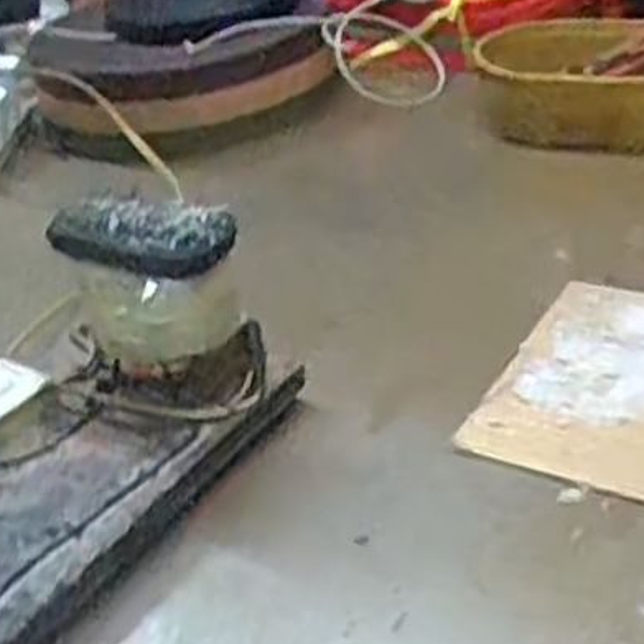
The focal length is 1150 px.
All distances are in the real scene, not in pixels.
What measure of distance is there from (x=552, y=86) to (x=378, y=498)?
0.436 m

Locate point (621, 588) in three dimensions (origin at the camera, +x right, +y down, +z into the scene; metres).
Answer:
(0.131, 0.116, 0.505)

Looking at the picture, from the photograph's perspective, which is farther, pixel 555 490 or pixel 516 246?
pixel 516 246

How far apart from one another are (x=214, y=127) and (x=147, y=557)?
47.3 centimetres

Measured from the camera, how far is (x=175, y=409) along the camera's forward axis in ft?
1.945

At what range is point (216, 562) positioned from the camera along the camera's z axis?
0.537 metres

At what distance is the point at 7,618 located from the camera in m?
0.497

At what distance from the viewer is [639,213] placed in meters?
0.878

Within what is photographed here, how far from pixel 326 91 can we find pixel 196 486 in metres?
0.465

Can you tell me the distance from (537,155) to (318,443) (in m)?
0.379

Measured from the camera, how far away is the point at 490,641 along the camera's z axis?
19.12 inches

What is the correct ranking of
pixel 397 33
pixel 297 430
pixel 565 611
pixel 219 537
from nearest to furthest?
1. pixel 565 611
2. pixel 219 537
3. pixel 297 430
4. pixel 397 33

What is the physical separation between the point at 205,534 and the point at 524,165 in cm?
46.1

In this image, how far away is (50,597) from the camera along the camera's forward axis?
1.663 ft

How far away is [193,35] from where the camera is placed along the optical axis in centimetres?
92.3

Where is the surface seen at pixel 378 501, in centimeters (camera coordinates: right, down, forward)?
(2.7, 8.7, 56.2)

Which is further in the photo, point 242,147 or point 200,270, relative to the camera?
point 242,147

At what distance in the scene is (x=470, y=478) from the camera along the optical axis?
57.5 centimetres

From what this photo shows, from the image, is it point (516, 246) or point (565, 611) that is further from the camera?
point (516, 246)

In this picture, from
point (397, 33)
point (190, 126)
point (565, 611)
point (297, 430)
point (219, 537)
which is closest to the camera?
point (565, 611)

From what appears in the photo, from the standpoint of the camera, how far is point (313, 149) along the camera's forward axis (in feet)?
3.120

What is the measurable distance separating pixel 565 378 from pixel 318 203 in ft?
1.261

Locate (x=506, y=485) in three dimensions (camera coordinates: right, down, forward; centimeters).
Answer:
(9.0, 8.0, 56.6)
